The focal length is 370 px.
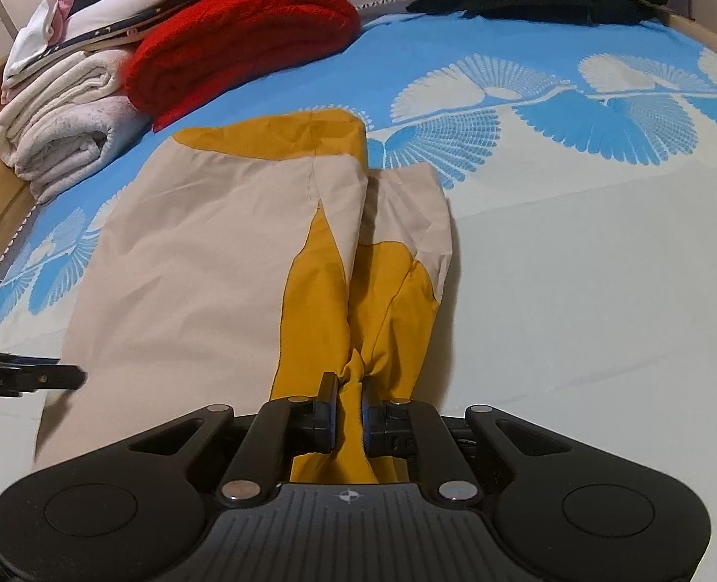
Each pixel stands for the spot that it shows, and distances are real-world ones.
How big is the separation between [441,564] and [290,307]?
0.169m

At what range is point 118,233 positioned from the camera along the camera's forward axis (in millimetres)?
296

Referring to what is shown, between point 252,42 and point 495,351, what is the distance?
81.1 centimetres

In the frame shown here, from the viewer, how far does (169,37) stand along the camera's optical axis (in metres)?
0.599

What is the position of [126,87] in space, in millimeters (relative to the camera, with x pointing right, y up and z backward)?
(-571, 511, -680)

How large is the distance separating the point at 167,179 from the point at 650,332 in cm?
41.7

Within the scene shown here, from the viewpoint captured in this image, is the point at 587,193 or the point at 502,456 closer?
the point at 502,456

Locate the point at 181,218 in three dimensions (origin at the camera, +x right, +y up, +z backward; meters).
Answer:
(-0.152, 0.063, -0.289)

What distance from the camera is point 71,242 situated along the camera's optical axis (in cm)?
59.5

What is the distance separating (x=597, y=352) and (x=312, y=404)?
0.193m

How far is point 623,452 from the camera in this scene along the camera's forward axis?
156 millimetres

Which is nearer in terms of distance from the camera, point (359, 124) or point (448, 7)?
point (359, 124)

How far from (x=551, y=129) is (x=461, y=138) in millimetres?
108

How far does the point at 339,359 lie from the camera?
157 mm

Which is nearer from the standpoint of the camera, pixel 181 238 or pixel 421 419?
pixel 421 419

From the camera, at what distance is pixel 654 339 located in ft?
0.614

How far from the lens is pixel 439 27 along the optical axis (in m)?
0.663

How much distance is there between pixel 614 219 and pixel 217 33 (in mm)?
818

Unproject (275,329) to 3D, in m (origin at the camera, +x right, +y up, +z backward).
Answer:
(-0.045, -0.021, -0.197)

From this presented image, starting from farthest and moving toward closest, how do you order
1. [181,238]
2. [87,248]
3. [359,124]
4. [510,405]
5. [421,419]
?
1. [87,248]
2. [359,124]
3. [181,238]
4. [510,405]
5. [421,419]

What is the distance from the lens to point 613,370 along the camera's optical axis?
0.188 meters

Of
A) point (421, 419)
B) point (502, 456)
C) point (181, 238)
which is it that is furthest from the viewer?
point (181, 238)

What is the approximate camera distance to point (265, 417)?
0.087 meters
